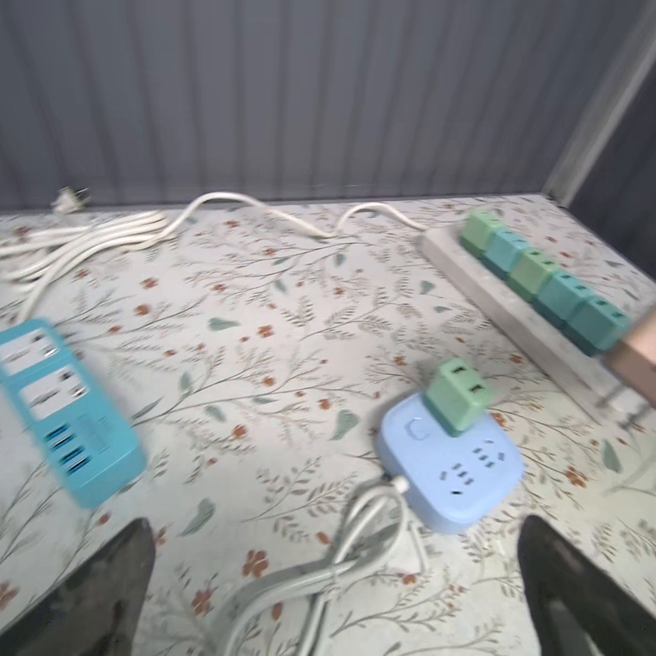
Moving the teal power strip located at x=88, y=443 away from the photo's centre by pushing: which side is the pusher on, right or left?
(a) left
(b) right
b
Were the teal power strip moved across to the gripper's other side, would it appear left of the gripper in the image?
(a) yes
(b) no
b
